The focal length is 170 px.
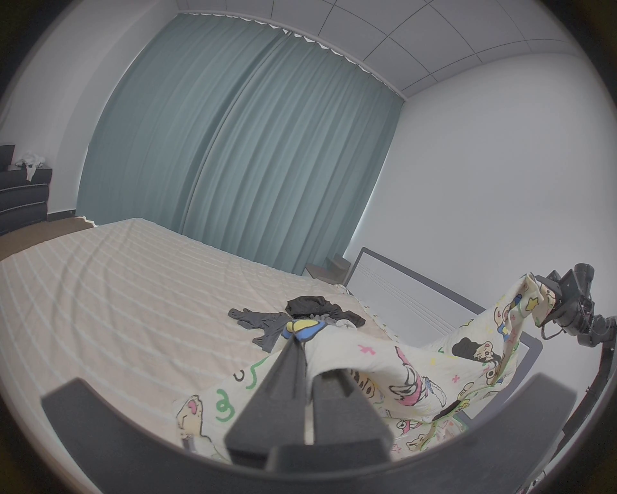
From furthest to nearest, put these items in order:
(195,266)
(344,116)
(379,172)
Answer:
(379,172) → (344,116) → (195,266)

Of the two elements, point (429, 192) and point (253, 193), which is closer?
point (429, 192)

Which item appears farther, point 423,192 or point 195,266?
point 423,192

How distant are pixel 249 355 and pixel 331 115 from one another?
2002 millimetres

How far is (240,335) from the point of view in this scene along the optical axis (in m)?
0.543

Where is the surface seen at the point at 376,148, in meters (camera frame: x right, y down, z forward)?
(0.770, -1.118, 1.634)

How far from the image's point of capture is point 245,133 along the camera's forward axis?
1.290 metres

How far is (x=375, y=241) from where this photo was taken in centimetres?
145.9

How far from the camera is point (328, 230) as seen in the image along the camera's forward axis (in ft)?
5.872

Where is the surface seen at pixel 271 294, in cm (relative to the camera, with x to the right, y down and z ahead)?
(-21.4, 27.6, 93.4)

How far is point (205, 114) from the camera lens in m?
1.131

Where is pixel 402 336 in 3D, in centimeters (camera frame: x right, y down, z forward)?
(57.2, 54.2, 85.1)

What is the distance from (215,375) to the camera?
34.7cm

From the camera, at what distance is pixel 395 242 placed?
123.8 centimetres

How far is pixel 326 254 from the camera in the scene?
1.866 m

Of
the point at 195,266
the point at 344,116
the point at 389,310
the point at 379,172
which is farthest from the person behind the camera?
the point at 379,172

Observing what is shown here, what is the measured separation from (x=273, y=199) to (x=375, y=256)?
1054 mm

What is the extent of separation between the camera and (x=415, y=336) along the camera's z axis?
77.6 cm

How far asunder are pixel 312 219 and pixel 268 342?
1298mm

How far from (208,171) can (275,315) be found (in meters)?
1.368

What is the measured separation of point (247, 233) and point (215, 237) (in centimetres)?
31.8

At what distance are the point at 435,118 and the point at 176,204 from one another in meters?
2.570

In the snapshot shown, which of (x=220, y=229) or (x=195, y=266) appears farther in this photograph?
(x=220, y=229)
